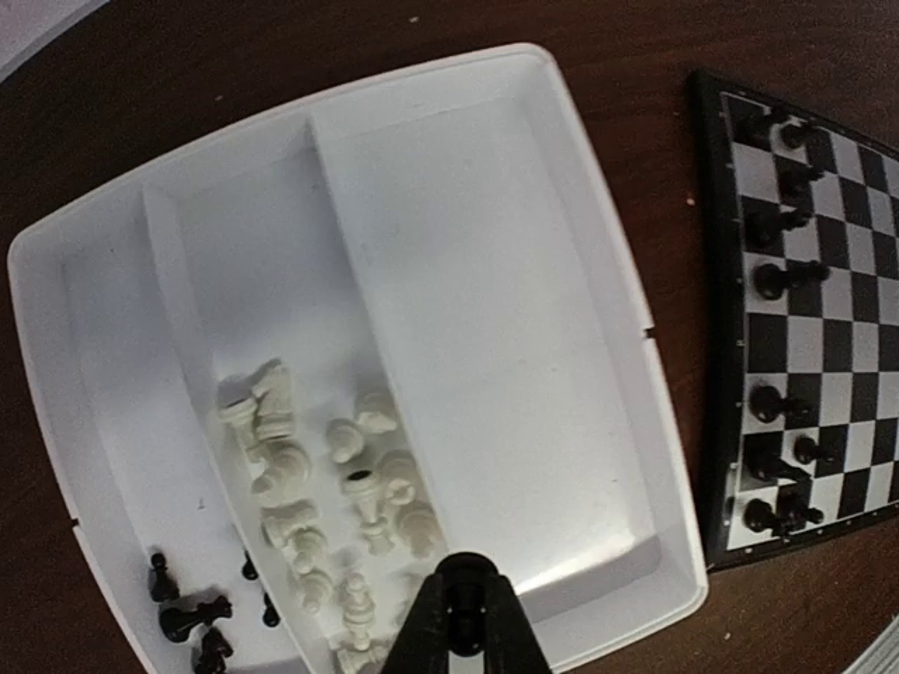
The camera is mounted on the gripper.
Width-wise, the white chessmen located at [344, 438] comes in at 17 mm.
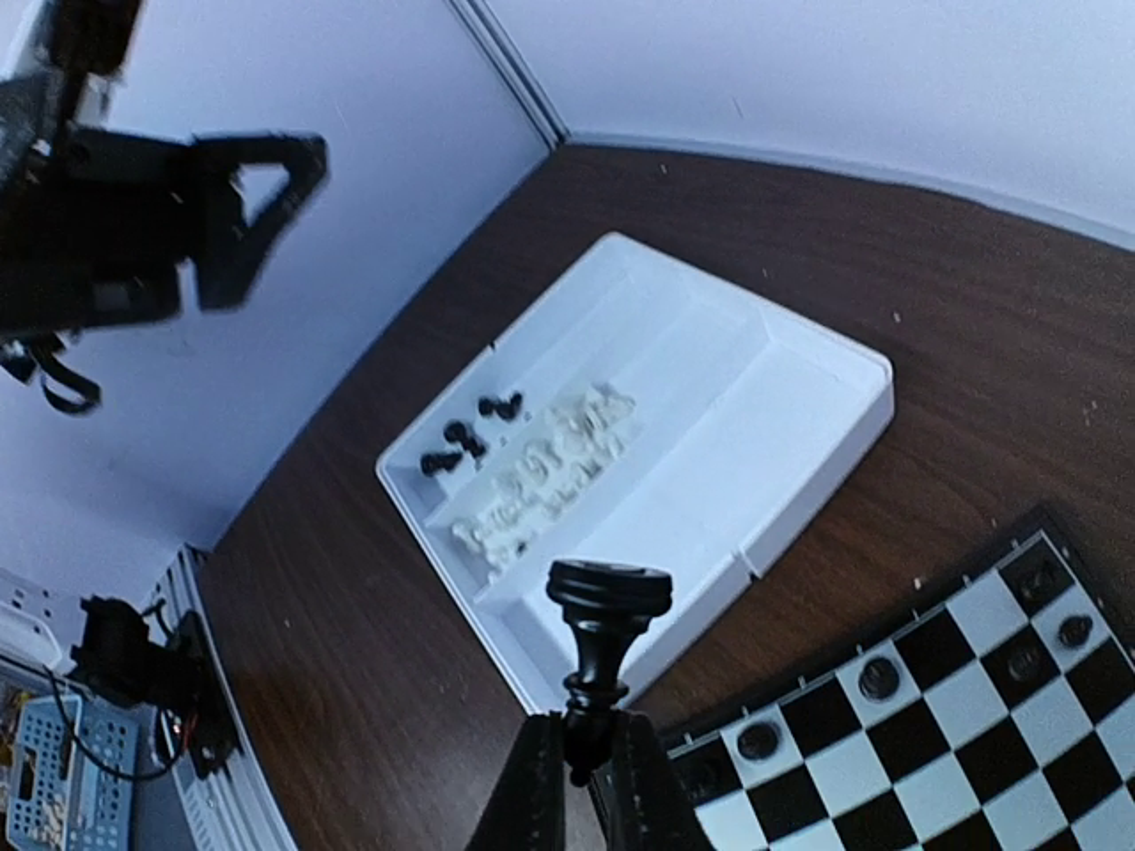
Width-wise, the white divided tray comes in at 271 mm.
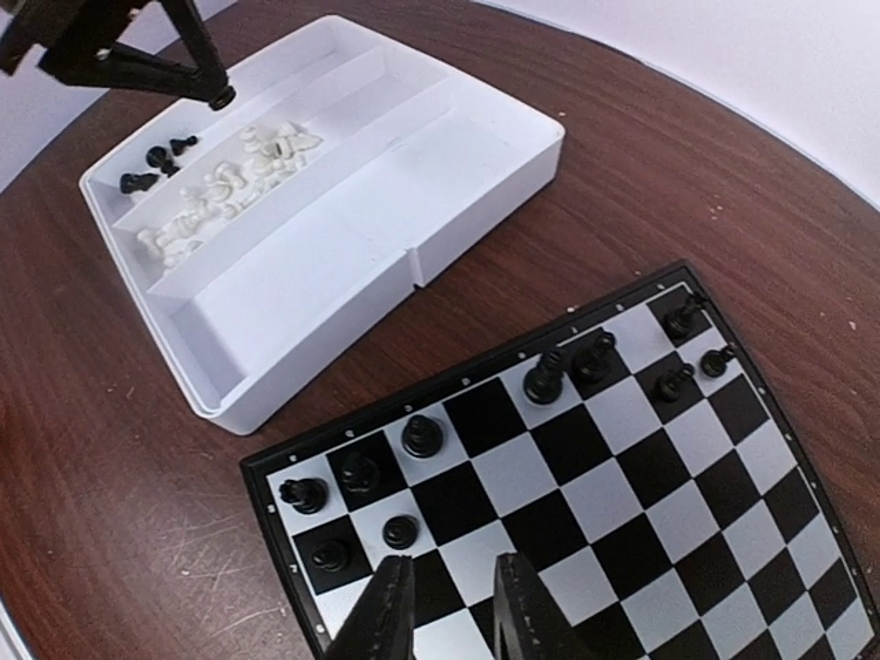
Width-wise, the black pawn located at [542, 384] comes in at 19 mm.
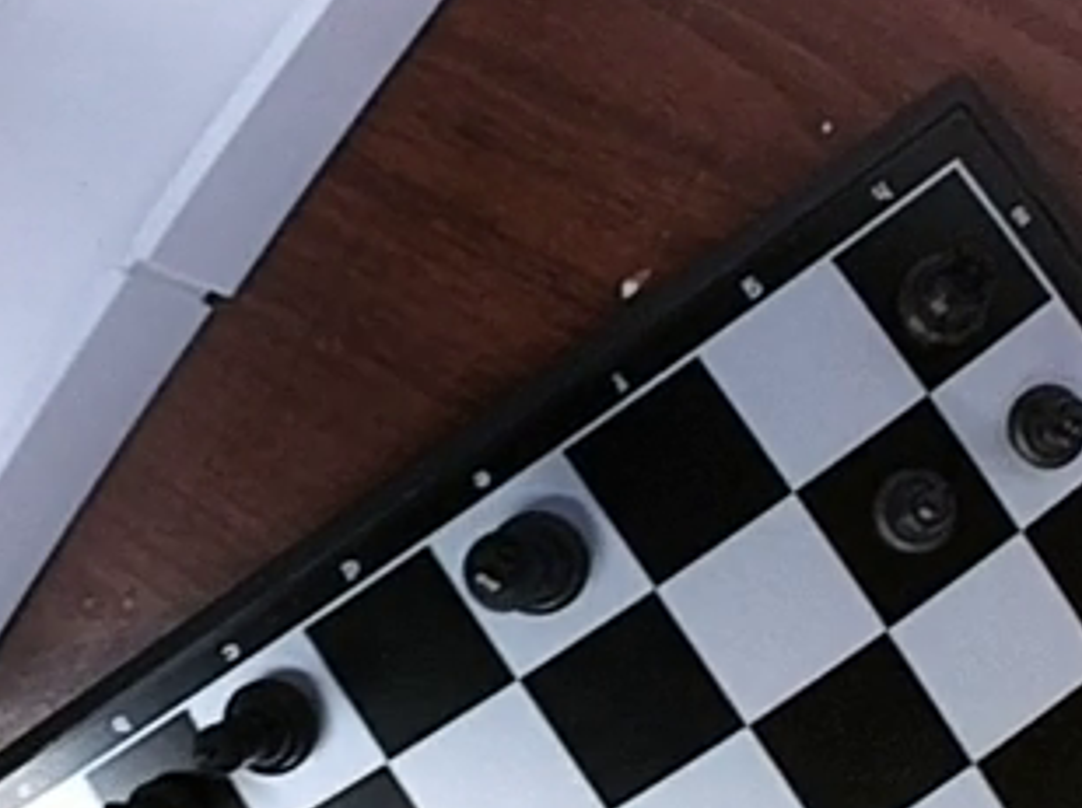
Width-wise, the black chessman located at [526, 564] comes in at 23 mm.
